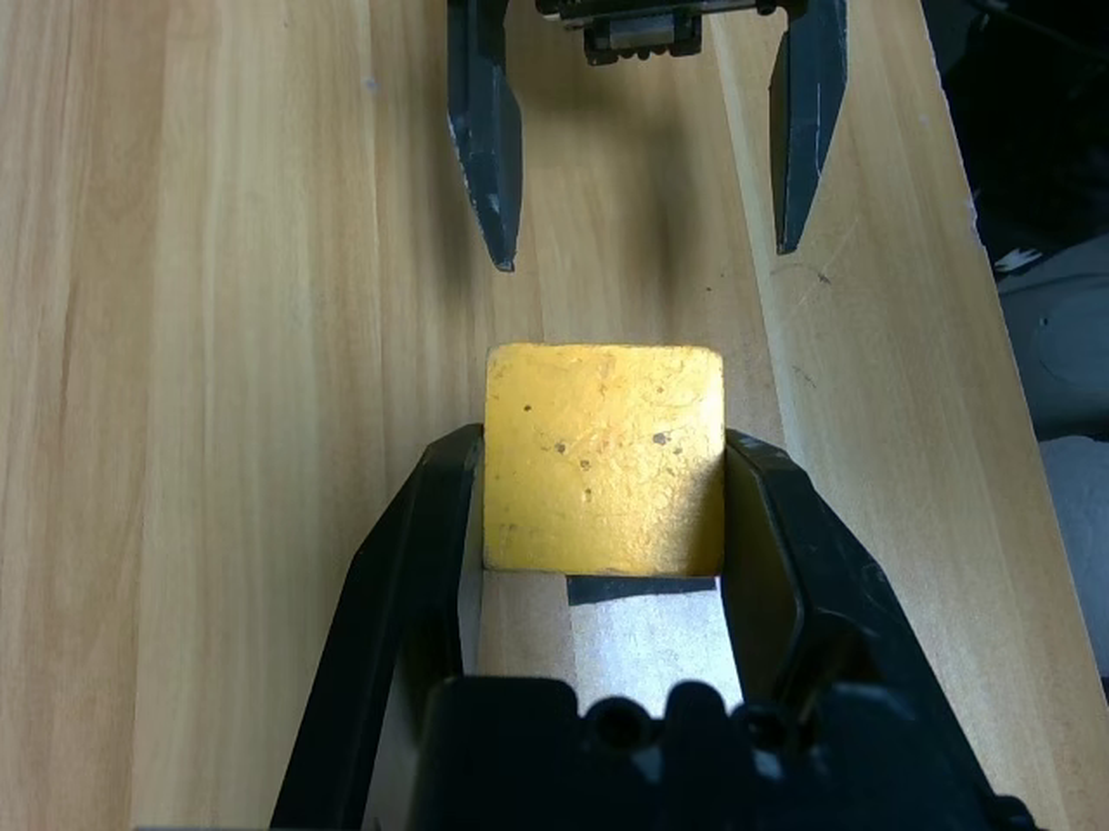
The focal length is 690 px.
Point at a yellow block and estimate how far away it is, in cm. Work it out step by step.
Pixel: (602, 433)
Edges: (602, 573), (606, 346)
Size in pixels = sqrt((606 - 602)^2 + (573 - 346)^2) = 227 px
Actual size ≈ 3.8 cm
Depth = focal length * actual size / size in pixels = 690 * 3.8 / 227 = 11.6 cm
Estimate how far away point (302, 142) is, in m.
0.243
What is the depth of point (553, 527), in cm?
11.3
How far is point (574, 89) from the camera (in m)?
0.255
